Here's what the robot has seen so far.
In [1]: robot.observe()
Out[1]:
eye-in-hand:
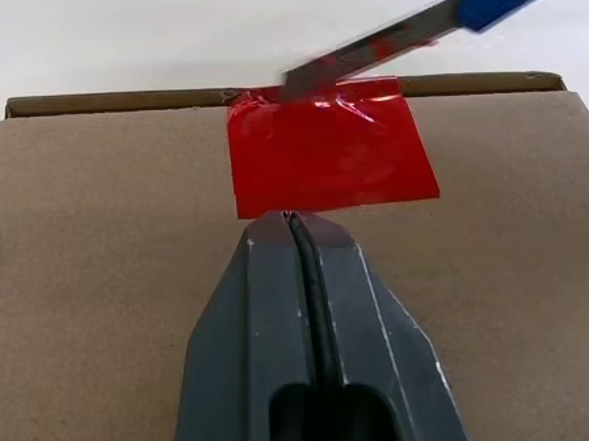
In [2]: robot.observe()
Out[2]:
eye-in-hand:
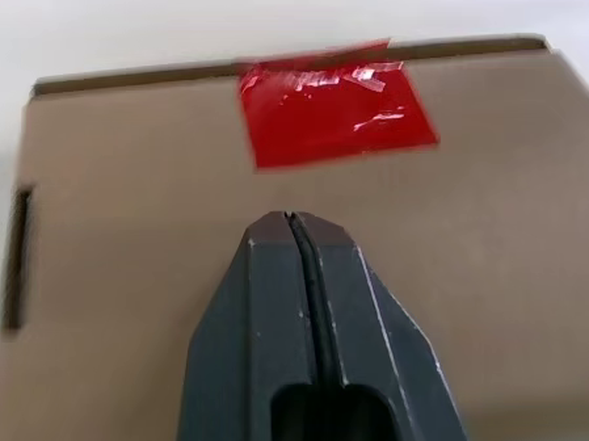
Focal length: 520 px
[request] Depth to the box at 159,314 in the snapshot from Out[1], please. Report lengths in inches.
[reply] 3.7
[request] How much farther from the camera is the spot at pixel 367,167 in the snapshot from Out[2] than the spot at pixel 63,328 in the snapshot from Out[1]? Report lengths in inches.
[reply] 0.9
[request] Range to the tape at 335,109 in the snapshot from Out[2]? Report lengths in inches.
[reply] 4.7
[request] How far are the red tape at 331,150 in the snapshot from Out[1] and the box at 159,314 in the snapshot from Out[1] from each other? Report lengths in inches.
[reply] 2.1
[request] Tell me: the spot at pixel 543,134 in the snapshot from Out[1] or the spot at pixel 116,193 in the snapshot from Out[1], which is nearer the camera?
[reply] spot at pixel 116,193 in the snapshot from Out[1]
